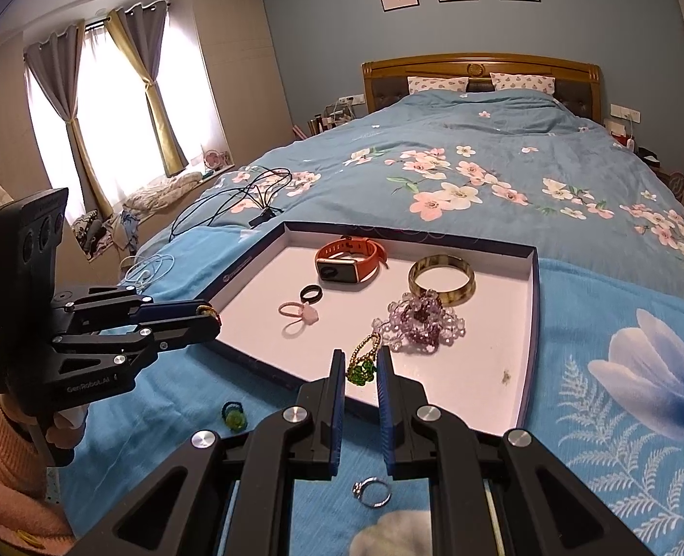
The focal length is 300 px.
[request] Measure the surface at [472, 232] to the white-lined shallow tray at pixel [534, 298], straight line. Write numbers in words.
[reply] ten inches
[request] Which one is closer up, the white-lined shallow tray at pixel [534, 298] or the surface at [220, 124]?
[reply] the white-lined shallow tray at pixel [534, 298]
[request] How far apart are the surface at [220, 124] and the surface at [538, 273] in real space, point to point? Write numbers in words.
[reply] one hundred two inches
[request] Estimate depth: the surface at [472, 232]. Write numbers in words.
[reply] seventeen inches
